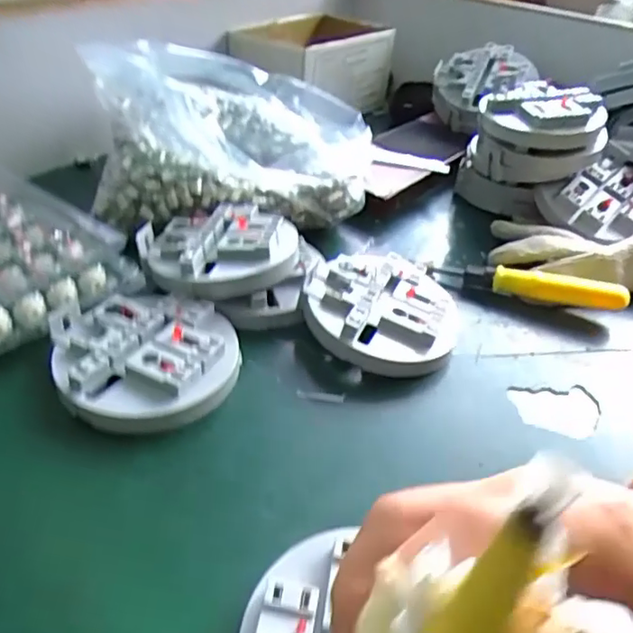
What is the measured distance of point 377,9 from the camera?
80.4 centimetres

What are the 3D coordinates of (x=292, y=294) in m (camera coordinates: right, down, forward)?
(-0.016, -0.015, 0.395)

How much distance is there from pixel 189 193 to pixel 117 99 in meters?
0.112

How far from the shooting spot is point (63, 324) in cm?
34.7

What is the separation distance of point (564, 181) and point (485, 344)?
20.4 cm

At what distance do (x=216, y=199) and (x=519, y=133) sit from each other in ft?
0.838

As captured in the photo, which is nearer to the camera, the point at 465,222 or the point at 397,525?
the point at 397,525

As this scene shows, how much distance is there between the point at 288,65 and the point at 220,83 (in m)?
0.125

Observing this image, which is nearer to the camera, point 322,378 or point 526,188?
point 322,378

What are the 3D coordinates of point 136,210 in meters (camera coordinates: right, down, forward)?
(-0.136, -0.080, 0.442)

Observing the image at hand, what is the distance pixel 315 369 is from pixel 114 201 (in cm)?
21.1

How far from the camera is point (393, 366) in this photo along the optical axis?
0.353 m

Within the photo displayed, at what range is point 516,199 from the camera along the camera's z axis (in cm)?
53.6

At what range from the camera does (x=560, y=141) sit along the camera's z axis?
1.560 ft

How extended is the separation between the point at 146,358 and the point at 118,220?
163 mm

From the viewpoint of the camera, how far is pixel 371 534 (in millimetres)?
177

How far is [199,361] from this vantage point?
0.326 metres

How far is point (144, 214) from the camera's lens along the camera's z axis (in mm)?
444

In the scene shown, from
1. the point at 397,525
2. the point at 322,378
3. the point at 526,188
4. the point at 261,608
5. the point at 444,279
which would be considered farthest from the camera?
the point at 526,188

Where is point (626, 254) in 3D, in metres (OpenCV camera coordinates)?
(0.237, -0.047, 0.446)

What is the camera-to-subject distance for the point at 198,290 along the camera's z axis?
14.60 inches

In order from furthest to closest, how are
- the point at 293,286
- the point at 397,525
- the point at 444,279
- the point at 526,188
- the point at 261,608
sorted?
the point at 526,188
the point at 444,279
the point at 293,286
the point at 261,608
the point at 397,525

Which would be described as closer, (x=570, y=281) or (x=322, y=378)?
(x=322, y=378)
